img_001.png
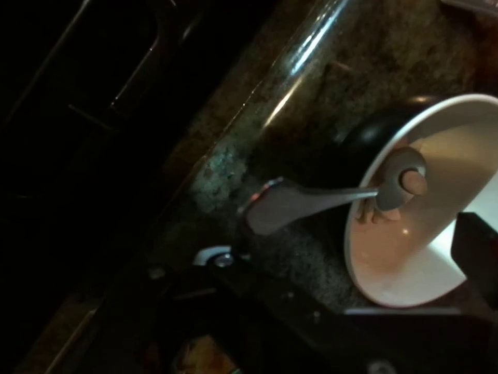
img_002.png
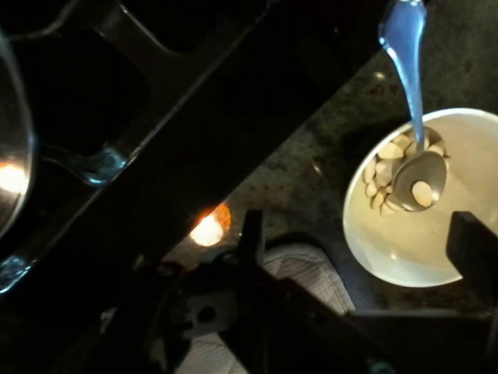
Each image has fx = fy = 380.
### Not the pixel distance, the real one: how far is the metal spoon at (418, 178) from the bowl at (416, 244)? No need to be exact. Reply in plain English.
That's roughly 5 cm.

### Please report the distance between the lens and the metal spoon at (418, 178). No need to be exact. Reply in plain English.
It's roughly 26 cm from the lens.

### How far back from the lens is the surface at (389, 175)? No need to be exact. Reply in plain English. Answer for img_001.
About 21 cm from the camera.

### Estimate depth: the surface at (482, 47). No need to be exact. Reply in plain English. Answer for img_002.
23 cm.

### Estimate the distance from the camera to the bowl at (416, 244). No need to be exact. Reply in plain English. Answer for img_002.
The depth is 27 cm.

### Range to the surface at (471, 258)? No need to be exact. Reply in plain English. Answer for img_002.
Approximately 14 cm.

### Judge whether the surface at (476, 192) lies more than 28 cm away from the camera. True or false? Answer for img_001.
False.

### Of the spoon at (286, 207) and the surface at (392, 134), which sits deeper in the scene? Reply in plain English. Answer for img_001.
That's the surface at (392, 134).

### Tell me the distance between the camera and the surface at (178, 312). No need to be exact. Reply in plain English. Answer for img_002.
Estimated at 11 cm.

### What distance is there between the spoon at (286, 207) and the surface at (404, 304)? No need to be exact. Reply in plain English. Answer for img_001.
~12 cm

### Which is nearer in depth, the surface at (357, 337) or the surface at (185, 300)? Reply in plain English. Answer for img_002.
The nearer one is the surface at (357, 337).

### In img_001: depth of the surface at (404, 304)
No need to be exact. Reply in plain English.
Roughly 19 cm.

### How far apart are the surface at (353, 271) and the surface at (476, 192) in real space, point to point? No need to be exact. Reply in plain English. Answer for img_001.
Roughly 10 cm in a straight line.

